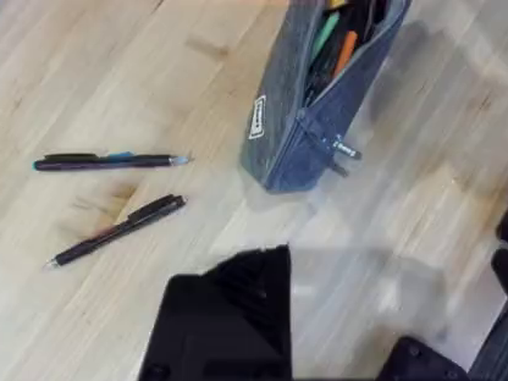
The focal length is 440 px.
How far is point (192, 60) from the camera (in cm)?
44.7
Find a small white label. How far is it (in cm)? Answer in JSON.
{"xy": [259, 111], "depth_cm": 39.6}
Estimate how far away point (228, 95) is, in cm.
44.4
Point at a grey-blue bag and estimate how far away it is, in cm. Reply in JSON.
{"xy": [293, 142], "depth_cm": 35.6}
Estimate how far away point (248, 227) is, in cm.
42.7
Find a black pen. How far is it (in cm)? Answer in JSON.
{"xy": [164, 206], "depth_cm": 41.8}
